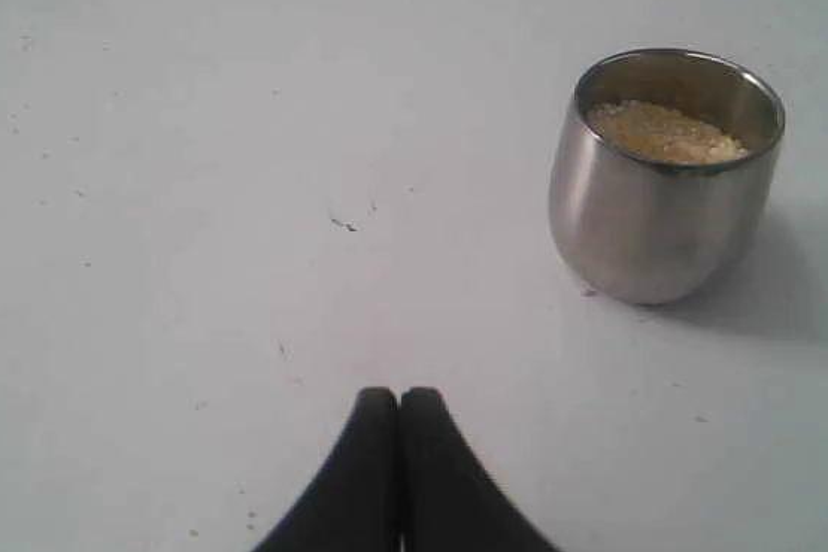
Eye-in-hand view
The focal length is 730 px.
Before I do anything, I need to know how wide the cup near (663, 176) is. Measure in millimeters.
Approx. 68 mm.
